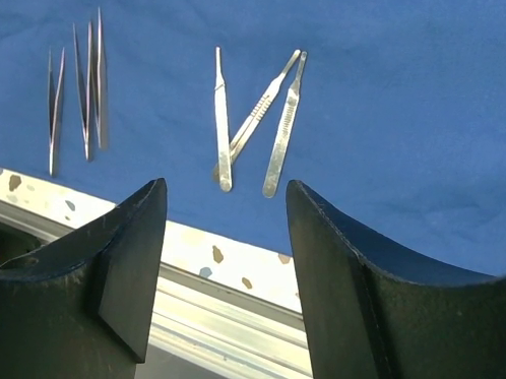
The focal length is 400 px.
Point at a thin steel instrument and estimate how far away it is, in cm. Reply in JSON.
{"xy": [283, 134], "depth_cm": 32.6}
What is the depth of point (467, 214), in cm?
29.1
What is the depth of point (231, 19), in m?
0.316
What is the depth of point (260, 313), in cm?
38.4
